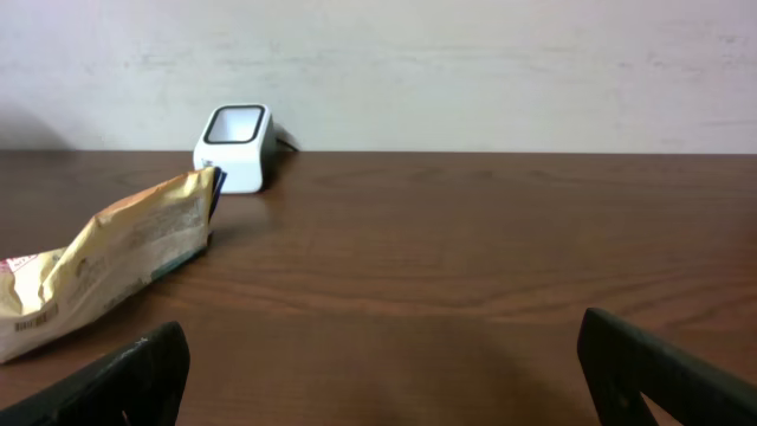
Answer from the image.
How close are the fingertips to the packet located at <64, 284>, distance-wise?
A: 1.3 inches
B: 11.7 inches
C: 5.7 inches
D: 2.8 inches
B
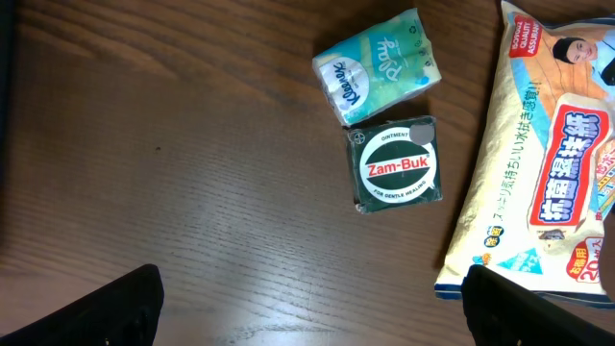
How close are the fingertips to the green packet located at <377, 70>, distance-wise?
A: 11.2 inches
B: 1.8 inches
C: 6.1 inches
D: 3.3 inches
C
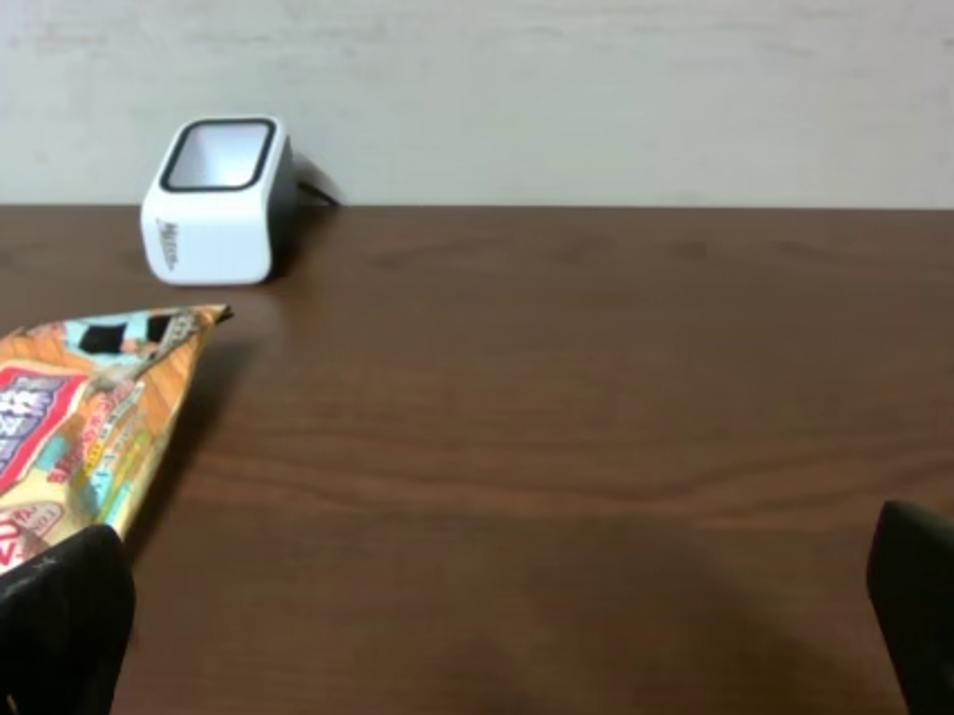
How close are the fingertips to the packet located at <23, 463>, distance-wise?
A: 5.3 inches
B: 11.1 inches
B
